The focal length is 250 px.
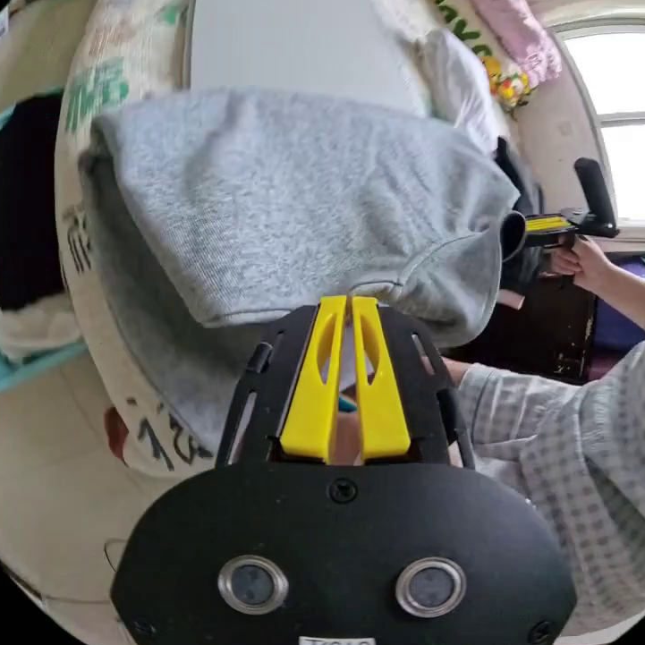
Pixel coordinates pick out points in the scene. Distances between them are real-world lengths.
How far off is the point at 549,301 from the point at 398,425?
3.761 feet

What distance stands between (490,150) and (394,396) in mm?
690

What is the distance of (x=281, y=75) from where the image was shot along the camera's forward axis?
0.677 feet

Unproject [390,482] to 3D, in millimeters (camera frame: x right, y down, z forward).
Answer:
(14, 37, 50)

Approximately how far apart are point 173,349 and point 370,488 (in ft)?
0.658

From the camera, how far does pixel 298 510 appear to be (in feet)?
0.154

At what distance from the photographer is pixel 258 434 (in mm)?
68

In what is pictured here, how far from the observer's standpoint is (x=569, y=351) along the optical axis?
741 mm

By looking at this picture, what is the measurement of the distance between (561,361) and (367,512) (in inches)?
49.98

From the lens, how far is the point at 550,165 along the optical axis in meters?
0.806

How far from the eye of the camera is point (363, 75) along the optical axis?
0.270m

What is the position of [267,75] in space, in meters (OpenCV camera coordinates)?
(-0.074, -0.282, 0.198)

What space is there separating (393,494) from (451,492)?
0.53 inches

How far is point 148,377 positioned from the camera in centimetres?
19.0

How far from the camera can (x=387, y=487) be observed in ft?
0.161

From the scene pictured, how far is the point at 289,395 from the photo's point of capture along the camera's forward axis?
78 millimetres

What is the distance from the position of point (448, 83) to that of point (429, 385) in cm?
67.3

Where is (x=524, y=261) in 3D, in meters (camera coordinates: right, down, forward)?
(0.445, -0.124, 0.428)
